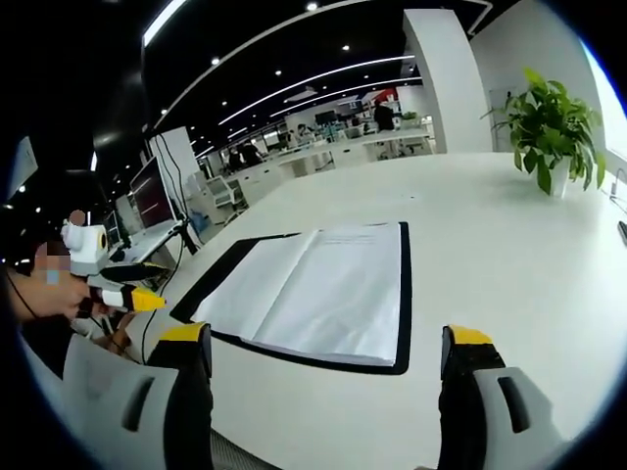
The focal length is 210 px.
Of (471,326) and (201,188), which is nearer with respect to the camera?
(471,326)

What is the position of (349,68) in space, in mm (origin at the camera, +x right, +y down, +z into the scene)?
(662, -4120, 3666)

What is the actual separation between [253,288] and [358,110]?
526.7cm

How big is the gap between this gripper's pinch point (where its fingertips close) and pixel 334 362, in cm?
11.0

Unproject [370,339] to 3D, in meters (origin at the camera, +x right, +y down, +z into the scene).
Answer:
(0.052, 0.107, 0.198)

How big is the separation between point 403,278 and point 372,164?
854 millimetres

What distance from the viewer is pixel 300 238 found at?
18.91 inches

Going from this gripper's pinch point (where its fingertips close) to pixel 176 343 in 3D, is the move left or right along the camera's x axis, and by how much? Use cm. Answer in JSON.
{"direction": "left", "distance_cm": 6.8}

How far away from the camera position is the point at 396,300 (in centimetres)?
24.3

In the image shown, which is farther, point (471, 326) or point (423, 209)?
point (423, 209)

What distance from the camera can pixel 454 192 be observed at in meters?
0.479

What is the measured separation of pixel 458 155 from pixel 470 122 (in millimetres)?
1928

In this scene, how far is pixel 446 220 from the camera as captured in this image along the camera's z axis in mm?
377

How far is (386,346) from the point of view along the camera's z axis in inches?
7.42

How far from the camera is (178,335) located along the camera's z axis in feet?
0.237

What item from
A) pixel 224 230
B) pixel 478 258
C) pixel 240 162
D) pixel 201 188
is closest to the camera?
pixel 478 258

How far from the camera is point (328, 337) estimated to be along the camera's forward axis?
223mm

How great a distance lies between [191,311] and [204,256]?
0.285 metres

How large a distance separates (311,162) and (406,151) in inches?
80.38

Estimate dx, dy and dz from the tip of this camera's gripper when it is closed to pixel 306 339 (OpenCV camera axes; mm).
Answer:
(-23, 60, 105)

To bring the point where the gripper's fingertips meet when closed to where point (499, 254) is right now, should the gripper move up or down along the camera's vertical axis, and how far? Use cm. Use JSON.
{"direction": "up", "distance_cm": 3.8}

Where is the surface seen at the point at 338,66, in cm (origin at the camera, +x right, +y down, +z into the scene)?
(40.2, -415.5, 364.6)

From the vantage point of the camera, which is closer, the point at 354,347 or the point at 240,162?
the point at 354,347

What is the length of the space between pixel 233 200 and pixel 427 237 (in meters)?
3.147

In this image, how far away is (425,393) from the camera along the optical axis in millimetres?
138

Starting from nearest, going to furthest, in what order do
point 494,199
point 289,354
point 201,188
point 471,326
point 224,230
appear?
1. point 471,326
2. point 289,354
3. point 494,199
4. point 224,230
5. point 201,188

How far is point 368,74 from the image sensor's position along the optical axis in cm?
482.7
